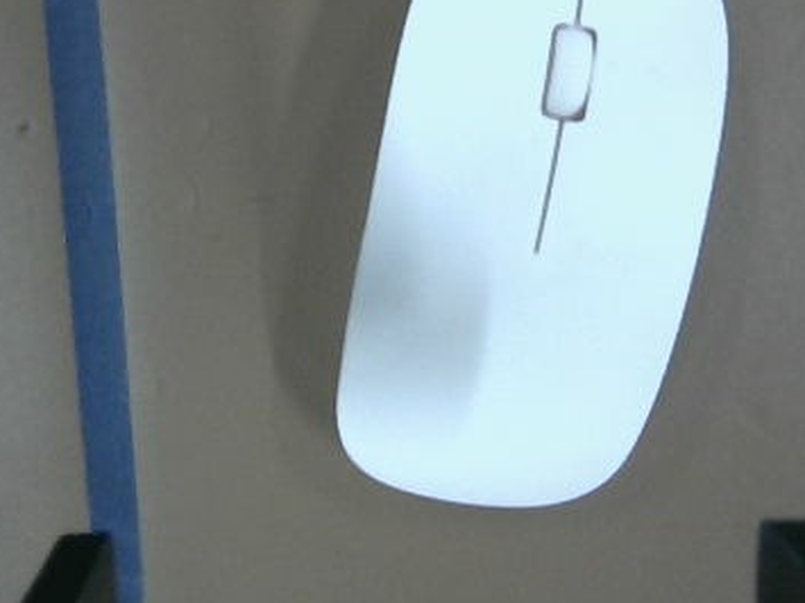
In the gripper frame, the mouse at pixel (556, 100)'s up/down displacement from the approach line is 6.7 cm up.
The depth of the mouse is 17.5 cm.
